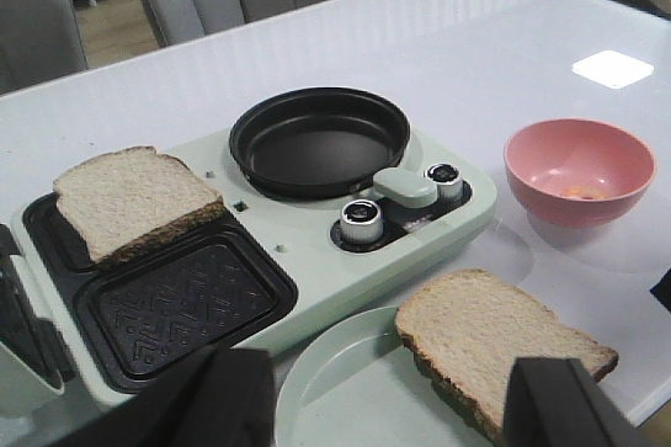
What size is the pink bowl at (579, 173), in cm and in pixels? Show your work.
True size ≈ 13.0 cm
Edges: (507, 173), (654, 173)
Size in pixels = 654 − 507 = 147 px
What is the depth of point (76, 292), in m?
0.446
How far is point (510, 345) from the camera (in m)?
0.422
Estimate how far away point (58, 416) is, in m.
0.437
